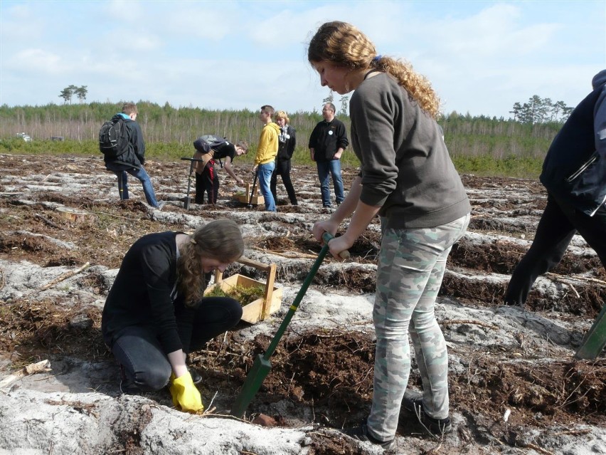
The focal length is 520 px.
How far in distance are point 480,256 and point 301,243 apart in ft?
6.55

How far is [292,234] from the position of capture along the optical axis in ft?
21.9

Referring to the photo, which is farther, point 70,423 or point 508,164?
point 508,164

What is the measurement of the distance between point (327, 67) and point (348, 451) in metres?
1.70

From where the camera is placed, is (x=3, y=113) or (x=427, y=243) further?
(x=3, y=113)

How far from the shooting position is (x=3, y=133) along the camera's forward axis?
30422 millimetres

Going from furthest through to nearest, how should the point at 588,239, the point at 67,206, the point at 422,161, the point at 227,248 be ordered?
the point at 67,206 > the point at 588,239 > the point at 227,248 > the point at 422,161

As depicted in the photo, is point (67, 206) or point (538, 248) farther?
point (67, 206)

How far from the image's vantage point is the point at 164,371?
2865 millimetres

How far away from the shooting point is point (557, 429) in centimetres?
278

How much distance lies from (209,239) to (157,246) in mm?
325

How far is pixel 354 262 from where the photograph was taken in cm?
554

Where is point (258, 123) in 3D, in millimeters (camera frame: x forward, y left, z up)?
(32375, 2789, 6514)

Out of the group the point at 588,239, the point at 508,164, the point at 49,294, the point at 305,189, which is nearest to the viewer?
the point at 588,239

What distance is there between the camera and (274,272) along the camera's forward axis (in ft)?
12.8

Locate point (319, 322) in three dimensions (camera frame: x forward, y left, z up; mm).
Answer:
(4039, -125, -746)

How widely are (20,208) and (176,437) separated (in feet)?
20.6

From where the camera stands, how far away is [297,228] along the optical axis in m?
7.19

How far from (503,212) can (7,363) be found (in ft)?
26.1

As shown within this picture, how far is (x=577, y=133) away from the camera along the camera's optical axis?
329cm

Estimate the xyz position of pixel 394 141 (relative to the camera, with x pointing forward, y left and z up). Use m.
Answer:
(2.16, -0.38, 0.36)

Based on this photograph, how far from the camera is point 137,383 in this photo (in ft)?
9.26

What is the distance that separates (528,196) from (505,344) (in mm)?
9138
